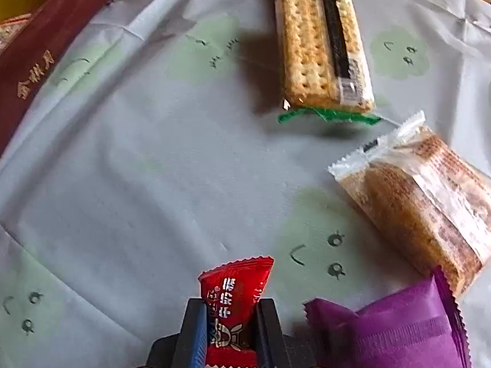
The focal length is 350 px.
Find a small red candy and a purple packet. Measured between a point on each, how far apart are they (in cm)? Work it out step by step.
Small red candy: pixel (229, 289), depth ~ 11.8 cm
Purple packet: pixel (403, 346), depth ~ 10.6 cm
Offset across the image ~ 6.4 cm
Depth offset = 11.8 - 10.6 = 1.2 cm
Distance = sqrt(offset across the image**2 + depth offset**2) = sqrt(6.4**2 + 1.2**2) = 6.5 cm
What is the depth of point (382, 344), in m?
0.11
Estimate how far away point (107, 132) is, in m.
0.19
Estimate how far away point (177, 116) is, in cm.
19.0
